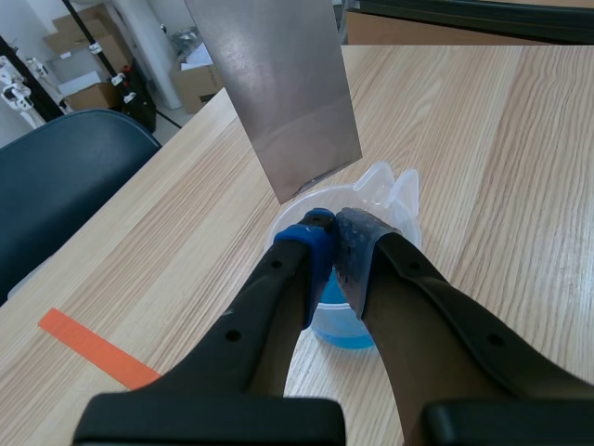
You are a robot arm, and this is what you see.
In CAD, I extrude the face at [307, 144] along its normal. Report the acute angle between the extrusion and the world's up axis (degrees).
84°.
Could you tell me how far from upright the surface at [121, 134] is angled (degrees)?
34°.
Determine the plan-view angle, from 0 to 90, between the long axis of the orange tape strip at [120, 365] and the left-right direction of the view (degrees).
29°.
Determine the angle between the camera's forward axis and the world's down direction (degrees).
44°.
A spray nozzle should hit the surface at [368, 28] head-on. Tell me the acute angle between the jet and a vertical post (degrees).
73°.
